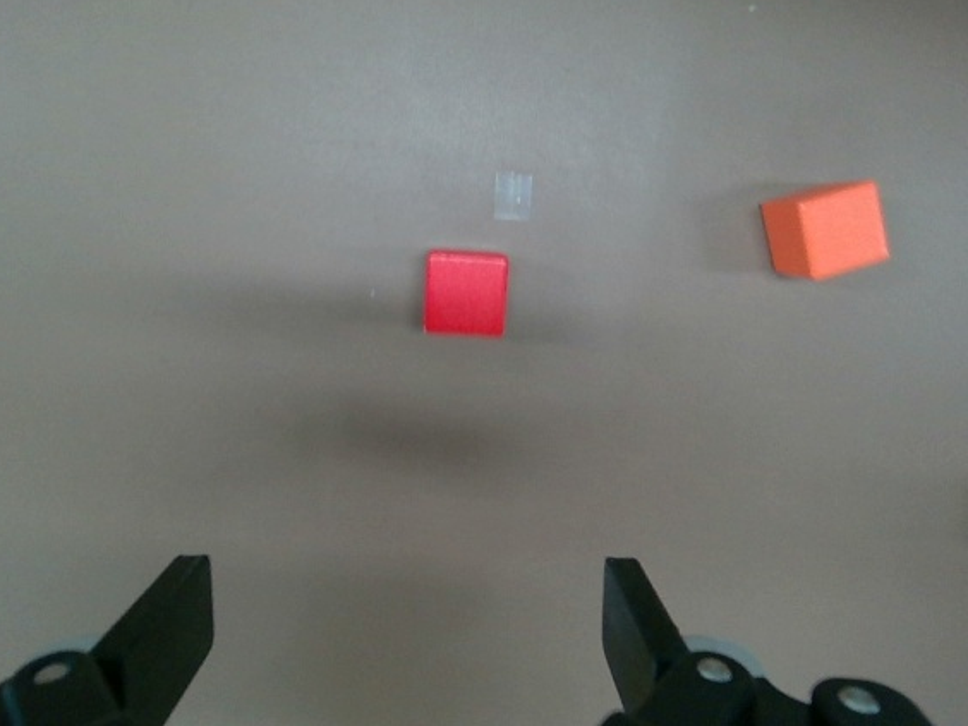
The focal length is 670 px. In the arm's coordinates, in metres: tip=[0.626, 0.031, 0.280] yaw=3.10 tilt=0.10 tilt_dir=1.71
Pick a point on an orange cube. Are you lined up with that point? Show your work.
Orange cube: at (826, 232)
Where the gripper would land: (428, 333)
Offset right in the picture ≈ 0.244 m
Offset up in the picture ≈ 0.065 m
Picture right, in the arm's axes = (cos(yaw), sin(yaw)) = (cos(3.10), sin(3.10)) = (-0.999, 0.042)
Picture up, in the arm's axes = (-sin(yaw), cos(yaw)) = (-0.042, -0.999)
Move = offset right × picture right + offset up × picture up = 0.244 × (-0.999, 0.042) + 0.065 × (-0.042, -0.999) = (-0.246, -0.055) m
Goal = tip + move = (0.626, 0.031) + (-0.246, -0.055) = (0.380, -0.024) m
Distance to move = √((-0.246)² + (-0.055)²) = 0.252 m
Lined up (within 0.02 m)? 0.252 ≥ 0.02, so no
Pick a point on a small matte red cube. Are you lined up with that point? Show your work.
Small matte red cube: at (467, 280)
Where the gripper would land: (428, 333)
Offset right in the picture ≈ 0.025 m
Offset up in the picture ≈ 0.041 m
Picture right, in the arm's axes = (cos(yaw), sin(yaw)) = (cos(3.10), sin(3.10)) = (-0.999, 0.042)
Picture up, in the arm's axes = (-sin(yaw), cos(yaw)) = (-0.042, -0.999)
Move = offset right × picture right + offset up × picture up = 0.025 × (-0.999, 0.042) + 0.041 × (-0.042, -0.999) = (-0.027, -0.040) m
Goal = tip + move = (0.626, 0.031) + (-0.027, -0.040) = (0.599, -0.009) m
Distance to move = √((-0.027)² + (-0.040)²) = 0.048 m
Lined up (within 0.02 m)? 0.048 ≥ 0.02, so no
